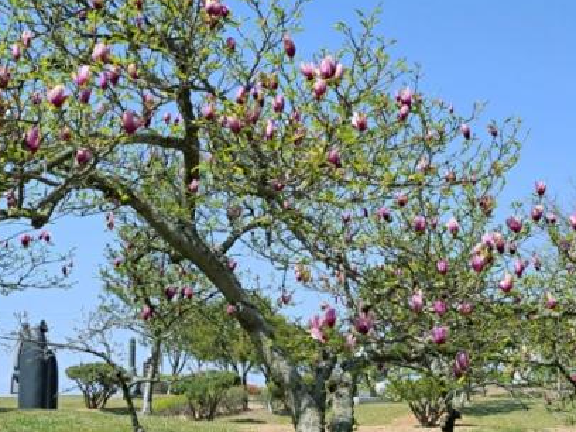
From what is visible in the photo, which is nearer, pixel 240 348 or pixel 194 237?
pixel 194 237

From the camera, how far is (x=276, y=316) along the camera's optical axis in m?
8.03

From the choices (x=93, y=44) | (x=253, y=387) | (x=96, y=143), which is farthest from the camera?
(x=253, y=387)

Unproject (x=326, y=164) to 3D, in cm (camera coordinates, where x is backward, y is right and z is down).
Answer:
(-510, 23, -31)

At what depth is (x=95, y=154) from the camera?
195 inches

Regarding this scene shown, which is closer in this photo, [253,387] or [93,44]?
[93,44]

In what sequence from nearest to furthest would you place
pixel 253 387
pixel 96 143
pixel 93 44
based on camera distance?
pixel 96 143 → pixel 93 44 → pixel 253 387

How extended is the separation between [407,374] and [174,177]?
2.68 meters

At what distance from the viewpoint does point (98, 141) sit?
17.3 ft

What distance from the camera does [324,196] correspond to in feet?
17.4

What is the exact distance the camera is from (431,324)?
555cm

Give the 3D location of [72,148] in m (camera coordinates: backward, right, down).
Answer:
(-5.10, -1.33, -0.41)

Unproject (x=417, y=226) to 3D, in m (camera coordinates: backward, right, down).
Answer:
(-5.97, 0.91, 0.08)

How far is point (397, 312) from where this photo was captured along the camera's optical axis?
577 cm

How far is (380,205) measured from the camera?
20.7ft

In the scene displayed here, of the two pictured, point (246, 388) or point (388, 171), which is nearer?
point (388, 171)

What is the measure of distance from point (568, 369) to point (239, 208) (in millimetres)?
2660

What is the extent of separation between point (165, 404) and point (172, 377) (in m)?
19.1

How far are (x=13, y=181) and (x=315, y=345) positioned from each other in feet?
7.78

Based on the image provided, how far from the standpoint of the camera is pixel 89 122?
5.49 m

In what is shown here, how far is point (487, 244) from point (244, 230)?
1.78 meters

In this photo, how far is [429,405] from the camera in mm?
19281

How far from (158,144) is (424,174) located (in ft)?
6.34
